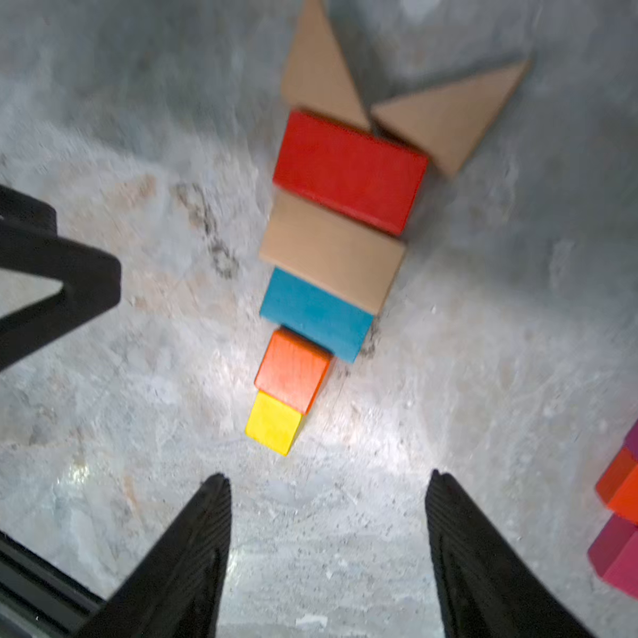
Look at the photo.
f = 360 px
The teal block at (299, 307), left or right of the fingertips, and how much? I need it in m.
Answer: Left by 0.012 m.
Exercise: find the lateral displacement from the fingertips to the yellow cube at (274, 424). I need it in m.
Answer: Left by 0.026 m.
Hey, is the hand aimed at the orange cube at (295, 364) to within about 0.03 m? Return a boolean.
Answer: True
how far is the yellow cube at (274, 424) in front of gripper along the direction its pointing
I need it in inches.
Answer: Around 2.9 in.
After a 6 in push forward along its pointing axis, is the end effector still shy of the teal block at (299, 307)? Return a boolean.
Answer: False
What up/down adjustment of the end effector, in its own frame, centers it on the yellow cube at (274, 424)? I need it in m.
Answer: Down by 0.036 m.
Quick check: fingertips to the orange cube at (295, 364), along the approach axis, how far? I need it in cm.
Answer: Around 7.6 cm.
